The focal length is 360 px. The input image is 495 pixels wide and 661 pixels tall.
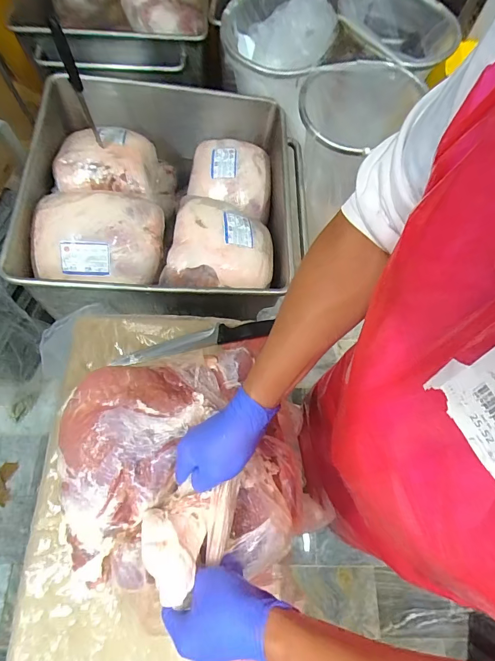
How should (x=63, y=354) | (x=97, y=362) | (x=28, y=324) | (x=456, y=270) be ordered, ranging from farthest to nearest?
(x=28, y=324)
(x=63, y=354)
(x=97, y=362)
(x=456, y=270)

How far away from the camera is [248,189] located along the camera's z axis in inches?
42.38

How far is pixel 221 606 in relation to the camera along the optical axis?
352 mm

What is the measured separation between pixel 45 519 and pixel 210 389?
0.348m

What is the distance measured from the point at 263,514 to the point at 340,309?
0.933 ft

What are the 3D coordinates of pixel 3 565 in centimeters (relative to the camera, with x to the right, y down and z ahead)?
(-76.9, 74.2, 114.3)

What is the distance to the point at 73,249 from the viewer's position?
2.727 feet

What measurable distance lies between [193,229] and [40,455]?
987mm

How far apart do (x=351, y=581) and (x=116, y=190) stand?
1.409 meters

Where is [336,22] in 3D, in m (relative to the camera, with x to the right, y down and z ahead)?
(0.232, -0.805, 0.949)

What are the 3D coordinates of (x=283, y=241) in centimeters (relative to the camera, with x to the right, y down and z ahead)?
(11.7, -28.7, 117.2)

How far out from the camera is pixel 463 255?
7.90 inches

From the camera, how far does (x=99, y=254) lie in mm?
841

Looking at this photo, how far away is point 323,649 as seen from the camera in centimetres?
29.8

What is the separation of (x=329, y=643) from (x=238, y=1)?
4.069 ft

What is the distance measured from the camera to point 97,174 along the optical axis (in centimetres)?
92.3

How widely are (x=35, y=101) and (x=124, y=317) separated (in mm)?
1691

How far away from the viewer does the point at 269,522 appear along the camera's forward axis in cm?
46.6

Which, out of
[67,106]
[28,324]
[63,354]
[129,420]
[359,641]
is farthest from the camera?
[28,324]

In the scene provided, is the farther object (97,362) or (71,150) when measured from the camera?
(71,150)

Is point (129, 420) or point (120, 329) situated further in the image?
point (120, 329)

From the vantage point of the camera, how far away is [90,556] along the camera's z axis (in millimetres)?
423

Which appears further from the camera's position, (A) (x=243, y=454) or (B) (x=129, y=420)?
(B) (x=129, y=420)
